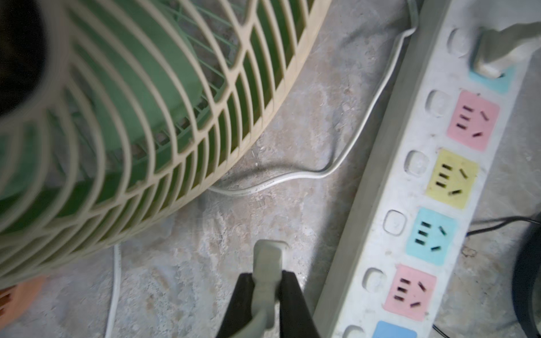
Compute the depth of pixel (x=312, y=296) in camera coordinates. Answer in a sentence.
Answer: The estimated depth of pixel (x=312, y=296) from the camera is 16.1 centimetres.
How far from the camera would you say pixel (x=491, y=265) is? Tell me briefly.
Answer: Pixel (x=491, y=265) sits 18.3 centimetres from the camera.
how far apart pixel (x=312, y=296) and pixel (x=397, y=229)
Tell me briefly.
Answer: Straight-line distance, pixel (x=312, y=296) to pixel (x=397, y=229): 8.6 centimetres.
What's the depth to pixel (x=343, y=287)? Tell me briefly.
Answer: The camera depth at pixel (x=343, y=287) is 13.5 centimetres.
